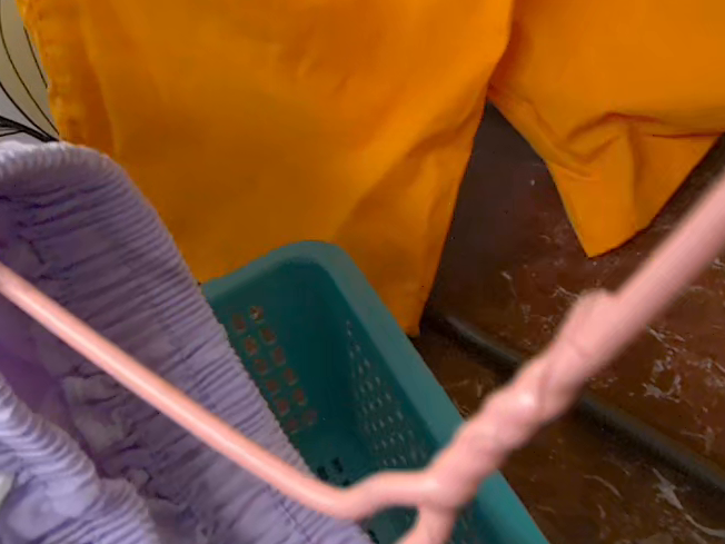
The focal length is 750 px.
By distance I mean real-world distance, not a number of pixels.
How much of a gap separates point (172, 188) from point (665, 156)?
0.309 m

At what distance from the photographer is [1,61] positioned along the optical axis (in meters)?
0.627

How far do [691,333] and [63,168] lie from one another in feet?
1.135

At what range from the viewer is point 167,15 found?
444mm

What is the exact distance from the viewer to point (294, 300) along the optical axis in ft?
1.265

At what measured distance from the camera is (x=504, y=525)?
0.258 meters

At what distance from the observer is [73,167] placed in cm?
17.2

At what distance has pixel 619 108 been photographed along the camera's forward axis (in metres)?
0.442

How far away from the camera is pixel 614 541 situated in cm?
36.0

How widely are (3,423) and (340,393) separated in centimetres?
27.2

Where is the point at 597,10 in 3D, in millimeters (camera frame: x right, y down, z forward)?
(122, -134, 441)

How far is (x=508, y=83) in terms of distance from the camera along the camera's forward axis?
1.494 ft

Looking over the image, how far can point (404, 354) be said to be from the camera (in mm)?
318

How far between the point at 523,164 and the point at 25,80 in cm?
44.3

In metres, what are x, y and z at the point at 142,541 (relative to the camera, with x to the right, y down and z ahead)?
(-0.046, 0.051, 0.149)

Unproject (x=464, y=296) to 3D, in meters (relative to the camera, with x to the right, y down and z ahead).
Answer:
(0.056, 0.013, 0.476)
